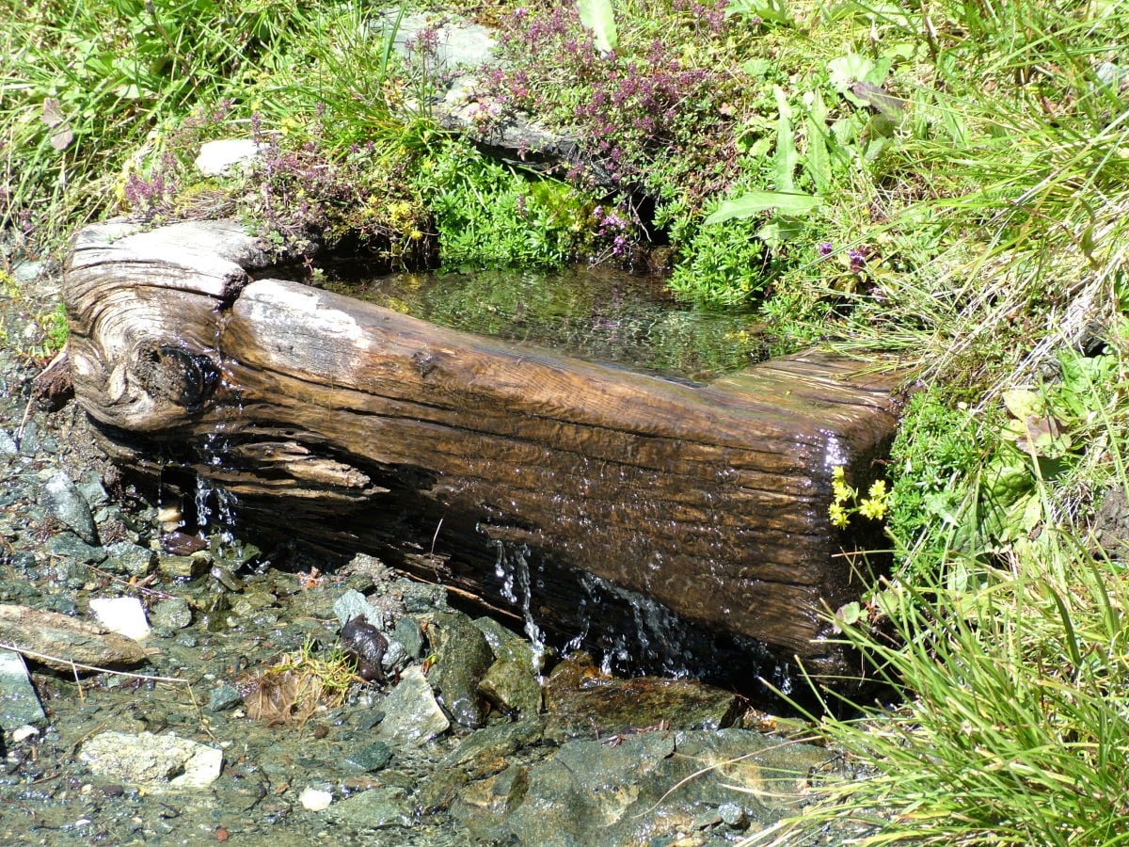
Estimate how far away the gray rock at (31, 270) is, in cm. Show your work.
Endpoints: (12, 272), (47, 269)
True size ≈ 22.0 cm
Size in pixels = √((47 − 12)² + (272 − 269)²) = 35 px
Focal length ≈ 1030 px
Depth = focal length × true size ÷ size in pixels = 1030 × 22.0 ÷ 35 = 647.4 cm
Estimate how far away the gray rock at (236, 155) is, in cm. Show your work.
Endpoints: (196, 158), (262, 154)
True size ≈ 38.0 cm
Size in pixels = √((262 − 196)² + (158 − 154)²) = 66 px
Depth = focal length × true size ÷ size in pixels = 1030 × 38.0 ÷ 66 = 593.0 cm
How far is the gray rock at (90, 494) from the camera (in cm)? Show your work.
Endpoints: (92, 476), (105, 504)
True size ≈ 15.9 cm
Size in pixels = √((105 − 92)² + (504 − 476)²) = 31 px
Depth = focal length × true size ÷ size in pixels = 1030 × 15.9 ÷ 31 = 528.3 cm
